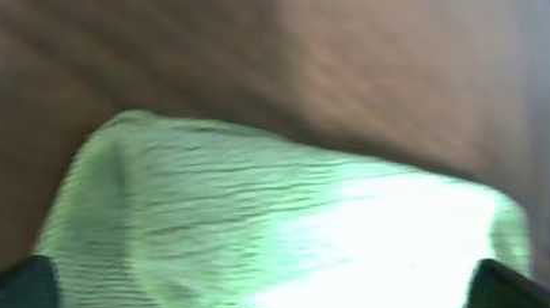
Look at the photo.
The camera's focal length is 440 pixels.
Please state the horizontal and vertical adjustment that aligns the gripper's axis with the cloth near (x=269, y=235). Go 5 mm right and 41 mm down.
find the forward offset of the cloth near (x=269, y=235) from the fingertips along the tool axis 64 mm in the pointing direction.
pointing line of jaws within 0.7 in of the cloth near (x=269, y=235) nope
